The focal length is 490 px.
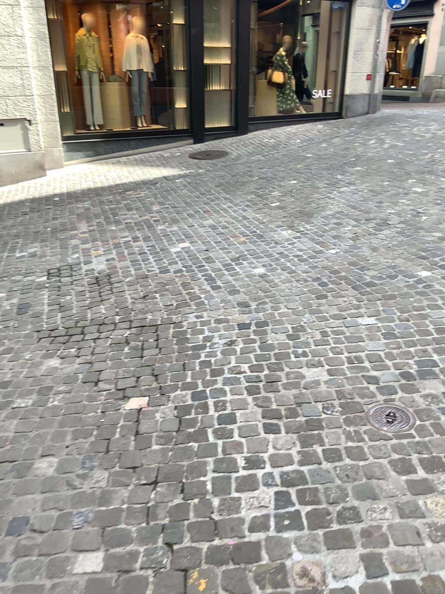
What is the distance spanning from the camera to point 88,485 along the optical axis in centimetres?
198

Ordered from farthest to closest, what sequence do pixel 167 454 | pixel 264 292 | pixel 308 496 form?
pixel 264 292
pixel 167 454
pixel 308 496

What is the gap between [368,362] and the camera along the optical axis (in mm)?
2646

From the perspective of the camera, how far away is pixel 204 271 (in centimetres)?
408

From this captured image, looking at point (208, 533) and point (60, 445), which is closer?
point (208, 533)

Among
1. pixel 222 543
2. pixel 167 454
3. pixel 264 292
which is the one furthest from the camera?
pixel 264 292

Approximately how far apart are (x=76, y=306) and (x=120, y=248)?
4.04 ft

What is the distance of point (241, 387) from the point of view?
8.36 ft

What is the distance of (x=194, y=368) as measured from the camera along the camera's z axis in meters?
2.75

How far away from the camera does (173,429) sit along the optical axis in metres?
2.28

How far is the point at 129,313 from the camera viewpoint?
3512mm

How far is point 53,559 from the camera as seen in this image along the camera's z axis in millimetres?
1672

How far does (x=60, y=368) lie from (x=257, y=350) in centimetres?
115

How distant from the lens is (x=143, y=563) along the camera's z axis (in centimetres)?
162

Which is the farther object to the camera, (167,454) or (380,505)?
(167,454)

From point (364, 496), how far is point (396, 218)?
11.7ft

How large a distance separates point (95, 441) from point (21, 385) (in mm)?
765

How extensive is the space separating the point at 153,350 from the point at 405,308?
1.62 m

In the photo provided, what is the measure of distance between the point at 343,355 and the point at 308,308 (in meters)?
0.62

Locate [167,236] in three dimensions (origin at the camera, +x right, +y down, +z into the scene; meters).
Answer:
(-0.55, -0.54, 4.99)

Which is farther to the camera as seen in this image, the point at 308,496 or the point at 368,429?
the point at 368,429

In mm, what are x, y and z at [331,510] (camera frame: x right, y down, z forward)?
(394, 789, 1769)

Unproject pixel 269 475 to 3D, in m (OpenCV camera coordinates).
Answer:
(0.19, 0.73, 1.96)
